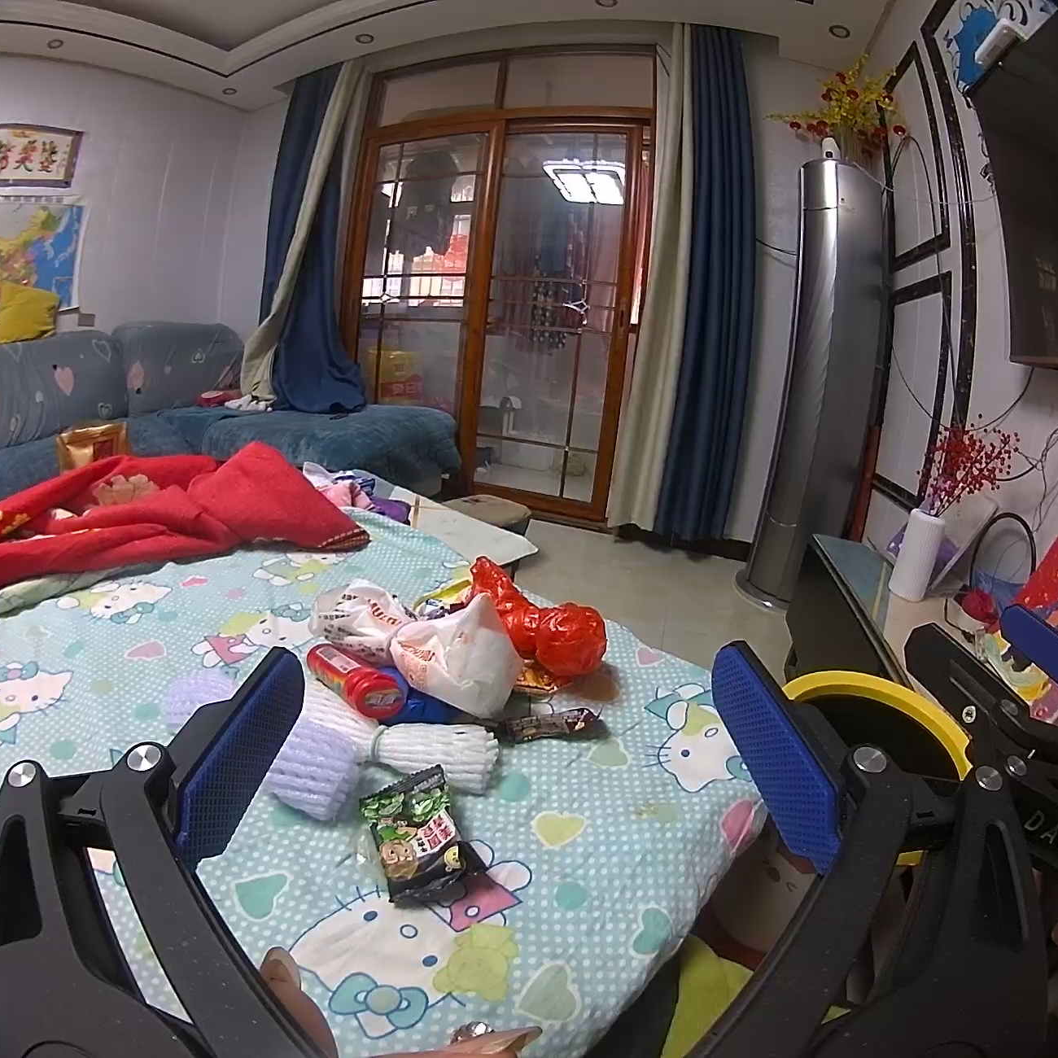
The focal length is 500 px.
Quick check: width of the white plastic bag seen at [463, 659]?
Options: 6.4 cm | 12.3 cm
6.4 cm
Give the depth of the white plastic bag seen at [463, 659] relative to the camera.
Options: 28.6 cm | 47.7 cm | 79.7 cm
28.6 cm
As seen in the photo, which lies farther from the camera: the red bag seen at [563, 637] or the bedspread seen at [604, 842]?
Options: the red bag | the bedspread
the red bag
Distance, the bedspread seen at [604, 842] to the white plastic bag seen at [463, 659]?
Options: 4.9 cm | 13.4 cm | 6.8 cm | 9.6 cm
13.4 cm
